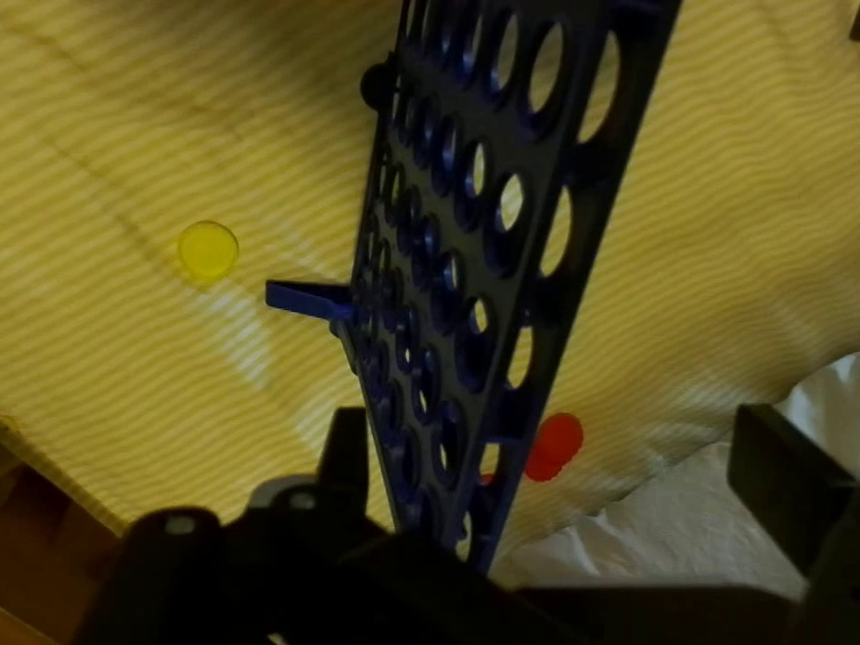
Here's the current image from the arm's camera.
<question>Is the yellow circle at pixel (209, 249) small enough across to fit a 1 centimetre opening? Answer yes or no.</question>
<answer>No.</answer>
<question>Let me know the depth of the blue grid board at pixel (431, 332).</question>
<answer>22.3 centimetres.</answer>
